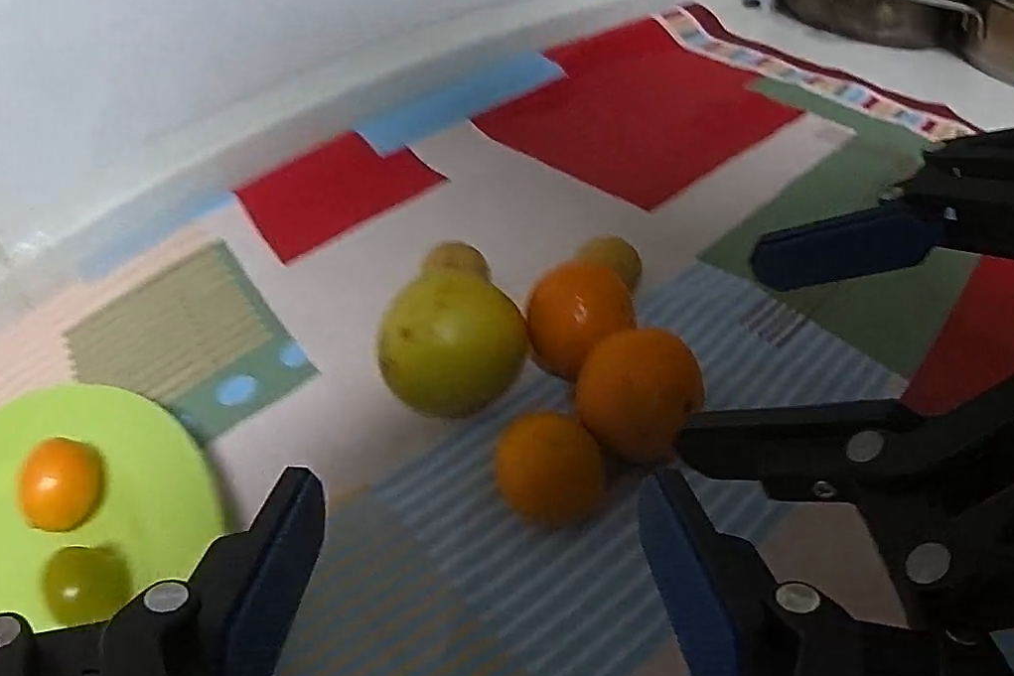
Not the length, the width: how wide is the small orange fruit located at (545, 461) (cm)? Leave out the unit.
3.1
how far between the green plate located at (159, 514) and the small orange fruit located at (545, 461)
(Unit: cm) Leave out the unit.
13.1
